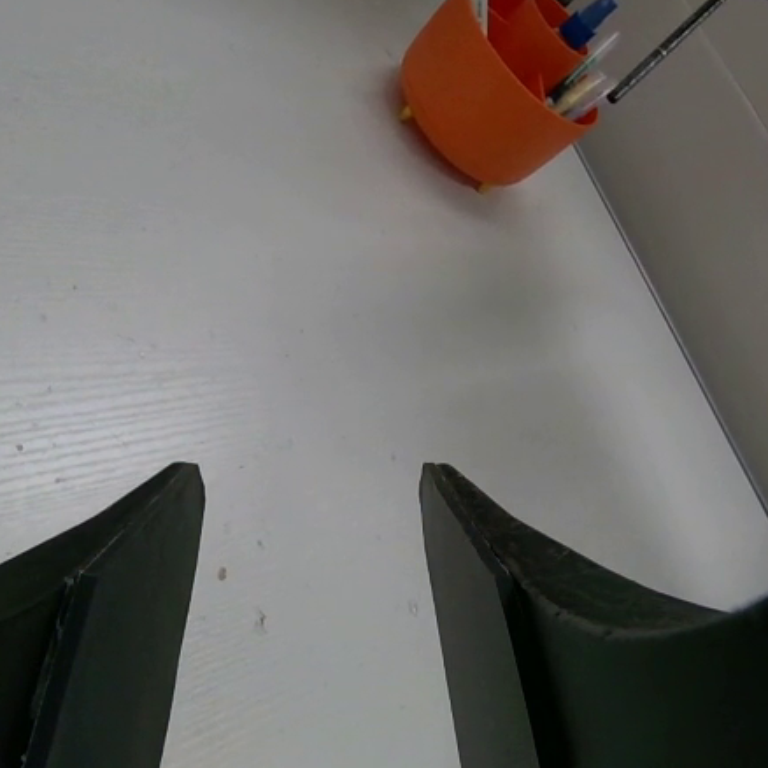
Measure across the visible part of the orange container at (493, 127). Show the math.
Physical size ≈ 13.7 cm
Edges: (429, 21), (559, 151)
Apparent size = √((559 - 429)² + (151 - 21)²) = 184 px
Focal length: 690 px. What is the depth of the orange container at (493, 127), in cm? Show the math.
Distance = focal length × physical size / apparent size = 690 × 13.7 / 184 = 51.4 cm
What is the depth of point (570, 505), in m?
0.461
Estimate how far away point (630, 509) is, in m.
0.502
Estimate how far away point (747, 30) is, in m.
0.667
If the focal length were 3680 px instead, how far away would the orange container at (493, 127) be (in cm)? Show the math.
Distance = focal length × physical size / apparent size = 3680 × 13.7 / 184 = 274.0 cm
